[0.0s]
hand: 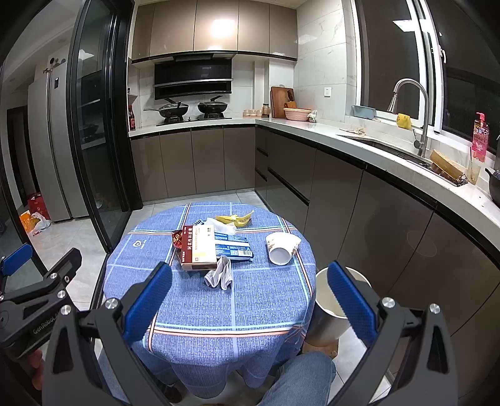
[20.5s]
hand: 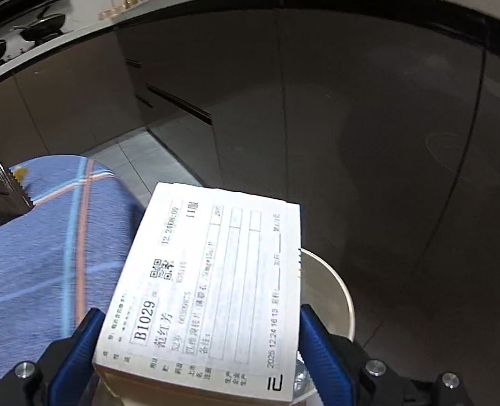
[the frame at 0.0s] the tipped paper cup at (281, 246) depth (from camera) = 0.425 m
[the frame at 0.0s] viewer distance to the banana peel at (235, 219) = 0.567 m
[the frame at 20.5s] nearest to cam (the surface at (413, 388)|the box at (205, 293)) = the surface at (413, 388)
